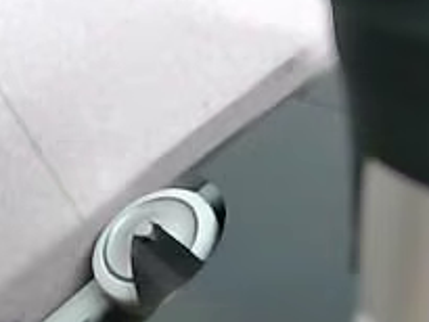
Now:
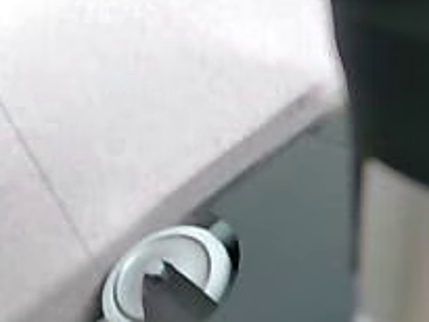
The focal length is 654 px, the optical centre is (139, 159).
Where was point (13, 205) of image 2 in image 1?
[3, 171]
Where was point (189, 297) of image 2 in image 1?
[176, 257]
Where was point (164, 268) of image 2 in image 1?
[152, 229]
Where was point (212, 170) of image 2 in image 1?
[201, 134]
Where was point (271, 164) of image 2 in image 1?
[259, 127]
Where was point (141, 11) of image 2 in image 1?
out of view
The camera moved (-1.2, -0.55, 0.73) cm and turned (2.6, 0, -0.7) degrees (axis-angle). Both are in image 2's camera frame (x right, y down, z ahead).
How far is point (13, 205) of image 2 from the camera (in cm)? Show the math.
Same point in image 1: (3, 171)
Lens distortion: small
Without the rotation = (3, 171) rotated by (-2.6, 0, 0.7) degrees = (2, 199)
Shift in x = 2 − 13 = -11 px
Pixels from centre = 2 − 139 = -137 px
Depth = (focal length × move right − pixels from centre × move ahead) ÷ shift = (654 × (-1.2) − (-137) × 0.73) ÷ (-11) = (-784.8 − (-100.01)) ÷ (-11) = -684.79 ÷ (-11) = 62.3 cm
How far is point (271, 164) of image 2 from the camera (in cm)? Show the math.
Same point in image 1: (259, 127)
Lens distortion: small
Without the rotation = (259, 127) rotated by (-2.6, 0, 0.7) degrees = (259, 158)
Shift in x = 259 − 271 = -12 px
Pixels from centre = 259 − 139 = 120 px
Depth = (focal length × move right − pixels from centre × move ahead) ÷ shift = (654 × (-1.2) − 120 × 0.73) ÷ (-12) = (-784.8 − 87.6) ÷ (-12) = -872.4 ÷ (-12) = 72.7 cm
